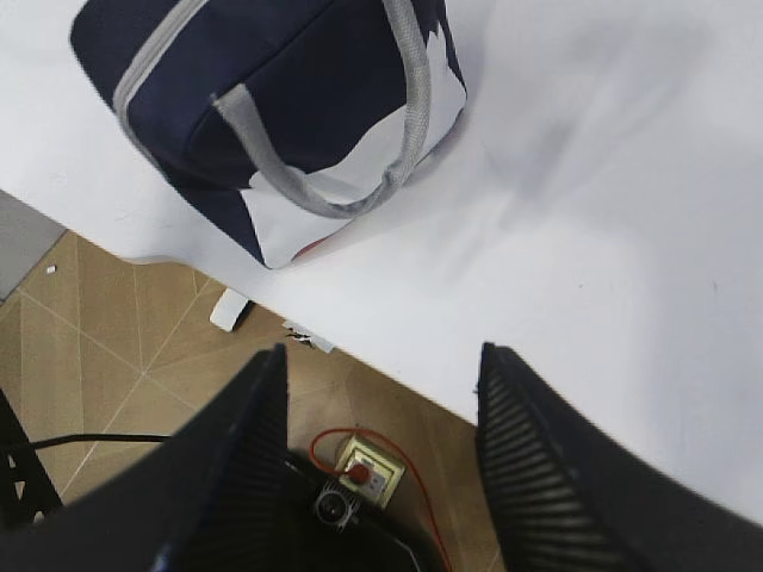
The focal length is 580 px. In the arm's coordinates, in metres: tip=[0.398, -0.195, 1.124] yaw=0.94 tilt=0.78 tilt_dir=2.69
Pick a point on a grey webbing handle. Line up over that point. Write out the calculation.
Grey webbing handle: at (236, 107)
Spot straight below the gripper: (449, 443)
Gap right in the image ≈ -0.102 m
Gap up in the image ≈ 0.175 m
Image right, in the arm's axes = (cos(yaw), sin(yaw)) = (cos(0.94), sin(0.94)) = (0.590, 0.808)
Image up, in the arm's axes = (-sin(yaw), cos(yaw)) = (-0.808, 0.590)
Move = gap right × image right + gap up × image up = -0.102 × (0.590, 0.808) + 0.175 × (-0.808, 0.590) = (-0.202, 0.021) m
Target = tip + move = (0.398, -0.195) + (-0.202, 0.021) = (0.196, -0.174) m
Length of the move = √((-0.202)² + 0.021²) = 0.203 m
Already lined up (within 0.02 m)? 0.203 ≥ 0.02, so no
